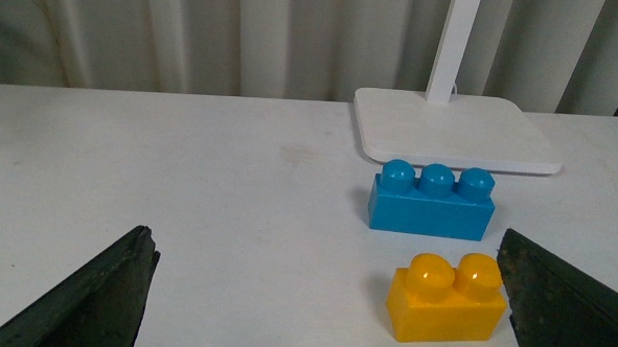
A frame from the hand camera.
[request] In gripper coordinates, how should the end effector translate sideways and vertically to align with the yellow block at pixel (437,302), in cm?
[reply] 8.3 cm right and 13.1 cm down
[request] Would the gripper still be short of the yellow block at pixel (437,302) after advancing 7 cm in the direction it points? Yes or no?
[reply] yes
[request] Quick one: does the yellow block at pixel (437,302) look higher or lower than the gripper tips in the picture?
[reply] lower
